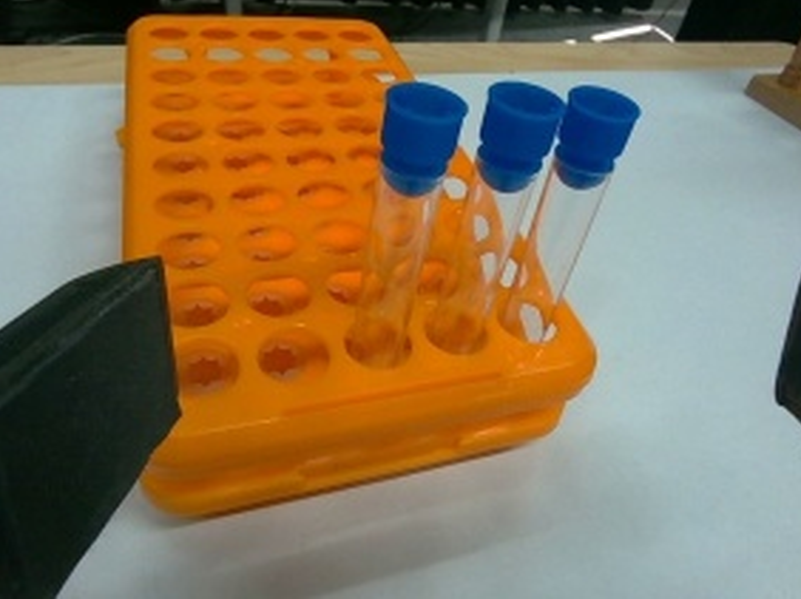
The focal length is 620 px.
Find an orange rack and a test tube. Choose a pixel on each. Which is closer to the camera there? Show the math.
Orange rack: at (257, 92), depth ≈ 25.8 cm
Test tube: at (424, 109), depth ≈ 12.0 cm
Compare the depths: 12.0 < 25.8
Closer to the camera: test tube
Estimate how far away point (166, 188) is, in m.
0.201
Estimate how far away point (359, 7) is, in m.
2.141
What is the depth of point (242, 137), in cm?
24.1
